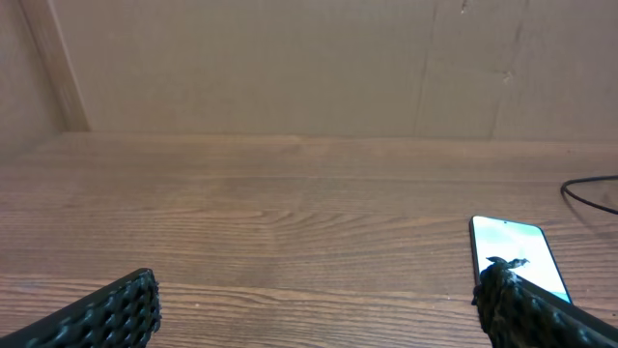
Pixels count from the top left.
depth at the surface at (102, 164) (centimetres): 52.9
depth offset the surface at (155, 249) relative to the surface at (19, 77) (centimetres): -22.7
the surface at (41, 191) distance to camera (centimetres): 45.8
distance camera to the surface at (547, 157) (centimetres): 53.4
